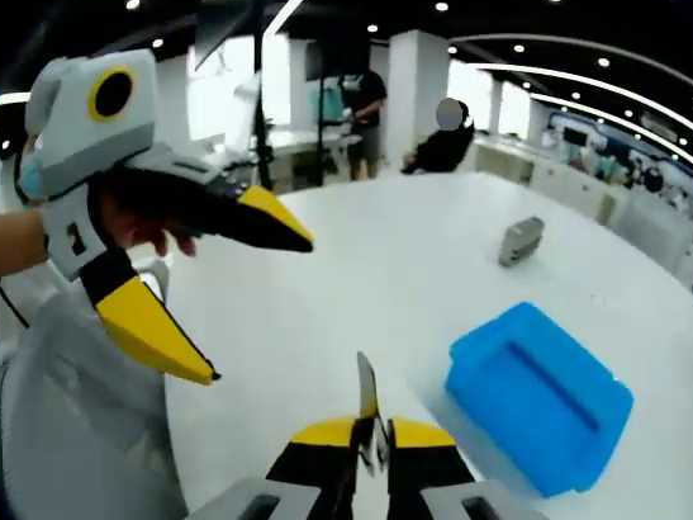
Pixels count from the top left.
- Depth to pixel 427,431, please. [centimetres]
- 8.0 centimetres
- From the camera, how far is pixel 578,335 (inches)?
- 9.8 inches
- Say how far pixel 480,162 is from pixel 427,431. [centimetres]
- 338.7 centimetres
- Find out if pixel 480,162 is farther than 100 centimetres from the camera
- yes
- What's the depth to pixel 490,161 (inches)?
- 110.8 inches
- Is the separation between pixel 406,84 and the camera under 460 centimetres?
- yes
